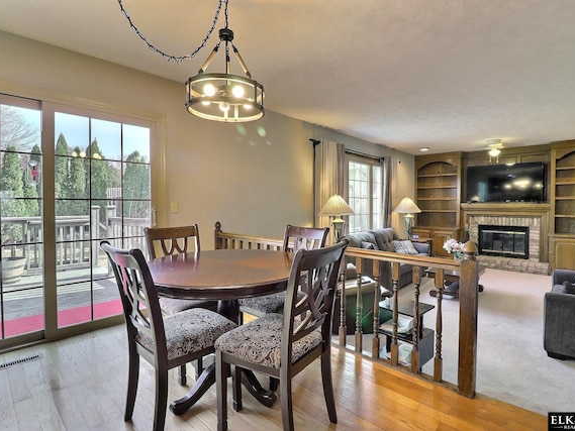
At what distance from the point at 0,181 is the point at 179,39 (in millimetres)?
1779

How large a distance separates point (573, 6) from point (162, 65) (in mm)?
3124

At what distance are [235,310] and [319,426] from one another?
2.84 feet

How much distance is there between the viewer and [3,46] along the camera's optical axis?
7.99 ft

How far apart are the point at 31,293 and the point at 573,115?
21.7 ft

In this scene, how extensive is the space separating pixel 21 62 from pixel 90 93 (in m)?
0.47

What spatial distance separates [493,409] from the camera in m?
1.70

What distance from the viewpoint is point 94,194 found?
2.93 meters

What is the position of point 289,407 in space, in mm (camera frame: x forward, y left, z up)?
(1379, -11, -850)

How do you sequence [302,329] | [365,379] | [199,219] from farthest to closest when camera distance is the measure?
[199,219] → [365,379] → [302,329]

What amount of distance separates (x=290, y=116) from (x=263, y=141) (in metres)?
0.65

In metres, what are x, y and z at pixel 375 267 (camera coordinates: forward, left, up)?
(2.16, -0.62, -0.37)

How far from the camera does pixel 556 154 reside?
5.97 m

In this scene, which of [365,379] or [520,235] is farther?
[520,235]

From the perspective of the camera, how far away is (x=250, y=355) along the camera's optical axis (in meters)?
1.46

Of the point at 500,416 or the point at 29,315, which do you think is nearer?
the point at 500,416

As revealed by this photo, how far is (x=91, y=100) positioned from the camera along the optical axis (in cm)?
280

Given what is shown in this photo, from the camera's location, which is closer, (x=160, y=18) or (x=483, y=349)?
(x=160, y=18)

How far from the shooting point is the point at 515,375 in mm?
2408

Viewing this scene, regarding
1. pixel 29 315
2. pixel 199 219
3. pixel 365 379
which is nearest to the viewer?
pixel 365 379

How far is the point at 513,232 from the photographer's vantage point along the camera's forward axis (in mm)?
6522

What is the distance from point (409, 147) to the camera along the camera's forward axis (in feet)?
22.2

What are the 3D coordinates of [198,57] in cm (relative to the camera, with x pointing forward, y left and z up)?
(272, 76, 137)
